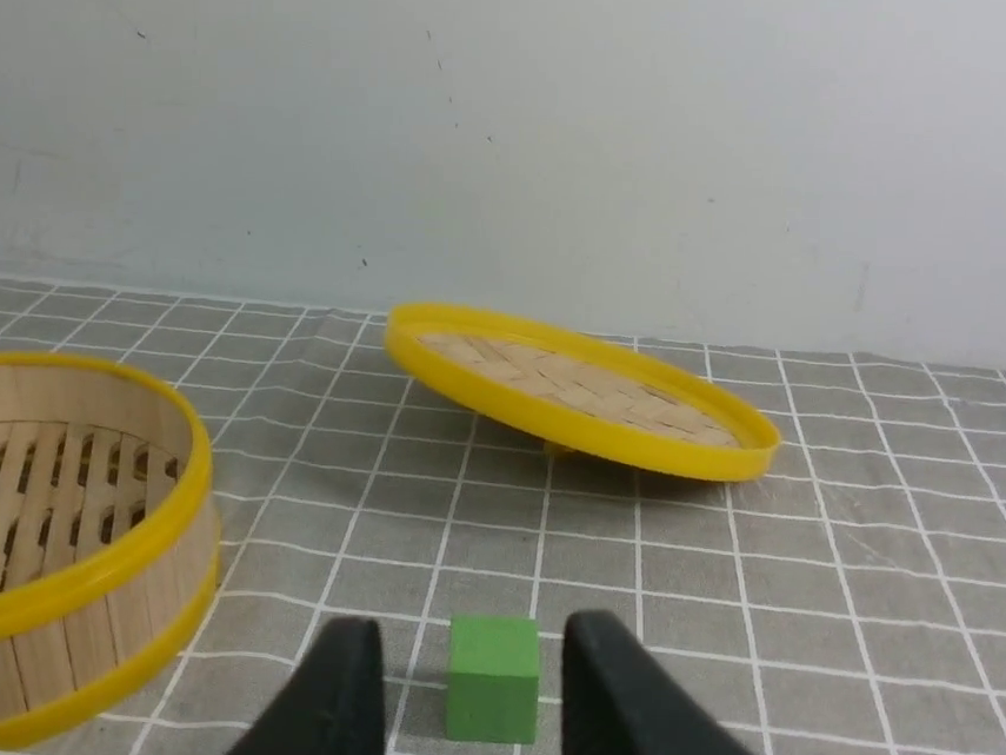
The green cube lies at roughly 41.5 cm from the camera.
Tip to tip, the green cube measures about 4.7 cm.
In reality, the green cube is 3.3 cm wide.
